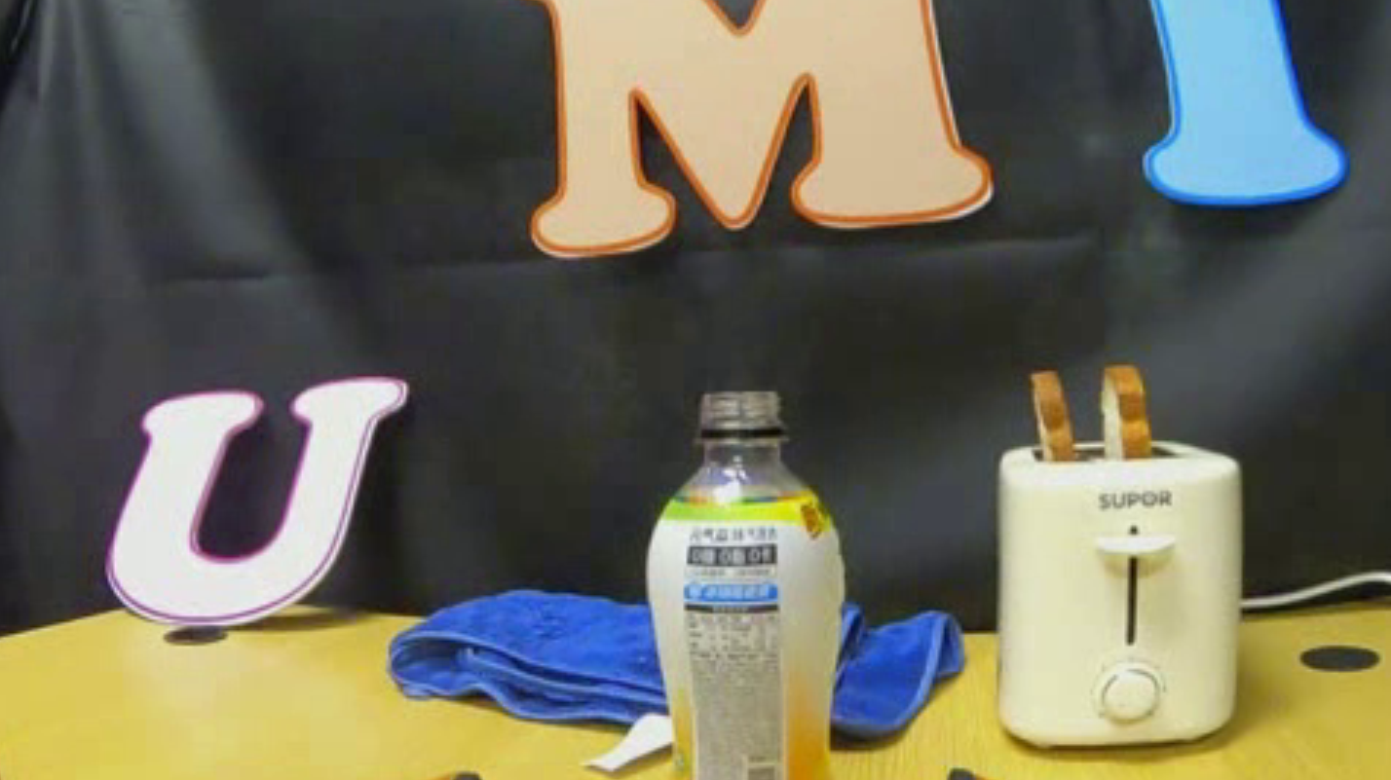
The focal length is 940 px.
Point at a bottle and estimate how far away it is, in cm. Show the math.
Location: (749, 568)
Edges: (658, 655), (837, 655)
Size in the image = 837 - 658 = 179 px
Real size ≈ 5.9 cm
Distance from the camera = focal length · real size / size in the image = 940 · 5.9 / 179 = 31.0 cm
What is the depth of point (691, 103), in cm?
74.4
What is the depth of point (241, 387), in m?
0.847
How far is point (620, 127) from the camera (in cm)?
75.6
